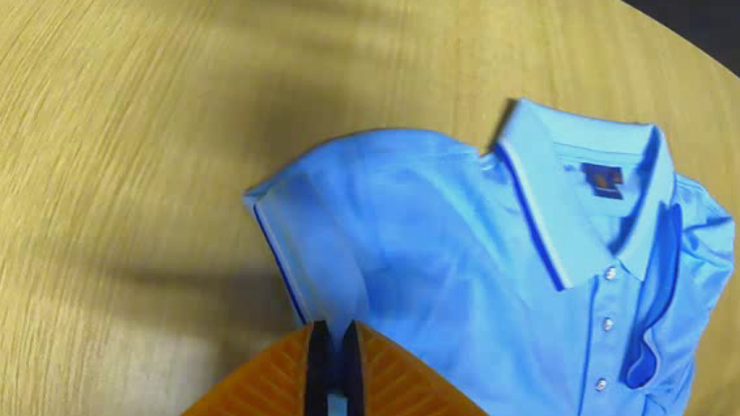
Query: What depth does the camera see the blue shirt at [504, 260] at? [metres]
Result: 0.217 metres.
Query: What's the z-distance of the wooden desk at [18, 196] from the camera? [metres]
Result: 0.160 metres.
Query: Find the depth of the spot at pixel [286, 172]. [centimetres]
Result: 19.8 centimetres.
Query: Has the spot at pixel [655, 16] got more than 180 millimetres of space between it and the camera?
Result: Yes.
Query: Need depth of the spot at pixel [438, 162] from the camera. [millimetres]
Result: 216 millimetres.
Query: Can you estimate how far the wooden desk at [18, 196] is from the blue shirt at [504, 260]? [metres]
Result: 0.260 metres.
